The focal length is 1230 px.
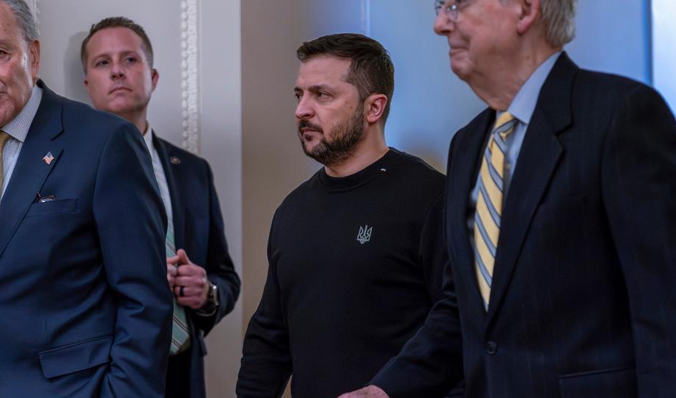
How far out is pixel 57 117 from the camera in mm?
2848

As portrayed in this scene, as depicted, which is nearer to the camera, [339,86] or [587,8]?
[339,86]

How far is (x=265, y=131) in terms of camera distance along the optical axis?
4.40m

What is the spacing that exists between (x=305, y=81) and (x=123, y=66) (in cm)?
84

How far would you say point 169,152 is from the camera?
3868 mm

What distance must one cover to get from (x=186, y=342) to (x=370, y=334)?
867 millimetres

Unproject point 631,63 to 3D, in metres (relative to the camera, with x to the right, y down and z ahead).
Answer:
(1.35, -0.62, 5.71)

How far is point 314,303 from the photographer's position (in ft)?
9.68

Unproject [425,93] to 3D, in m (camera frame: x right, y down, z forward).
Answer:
(0.38, -0.45, 5.29)

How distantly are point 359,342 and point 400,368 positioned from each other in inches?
16.1

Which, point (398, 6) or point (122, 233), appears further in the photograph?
point (398, 6)

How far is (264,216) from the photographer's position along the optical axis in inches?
174

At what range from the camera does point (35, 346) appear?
8.60 ft

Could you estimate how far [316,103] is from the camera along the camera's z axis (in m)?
3.19

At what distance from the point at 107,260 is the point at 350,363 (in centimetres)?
62

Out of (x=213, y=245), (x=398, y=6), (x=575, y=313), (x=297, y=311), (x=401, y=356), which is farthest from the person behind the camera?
(x=398, y=6)

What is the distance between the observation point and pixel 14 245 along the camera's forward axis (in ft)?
8.70

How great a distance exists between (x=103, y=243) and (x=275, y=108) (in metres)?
1.80

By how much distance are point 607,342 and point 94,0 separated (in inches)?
103

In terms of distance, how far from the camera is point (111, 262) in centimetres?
271

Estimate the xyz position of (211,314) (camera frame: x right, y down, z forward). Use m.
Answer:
(-0.38, 0.35, 3.67)

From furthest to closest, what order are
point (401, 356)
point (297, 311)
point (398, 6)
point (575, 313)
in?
point (398, 6)
point (297, 311)
point (401, 356)
point (575, 313)

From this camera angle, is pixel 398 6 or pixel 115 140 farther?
pixel 398 6
